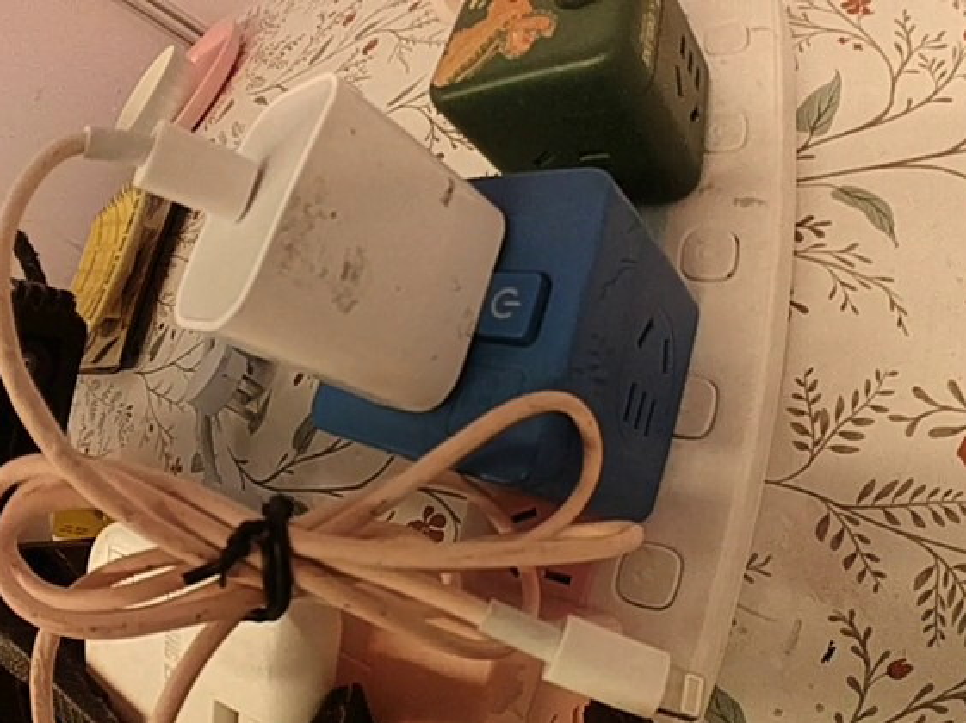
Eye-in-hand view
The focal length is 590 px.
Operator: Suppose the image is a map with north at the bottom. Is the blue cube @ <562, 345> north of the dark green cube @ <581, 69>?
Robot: Yes.
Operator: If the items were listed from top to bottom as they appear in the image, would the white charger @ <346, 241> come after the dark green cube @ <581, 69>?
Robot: Yes.
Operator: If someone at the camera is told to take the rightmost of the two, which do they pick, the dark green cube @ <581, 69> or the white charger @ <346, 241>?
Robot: The dark green cube.
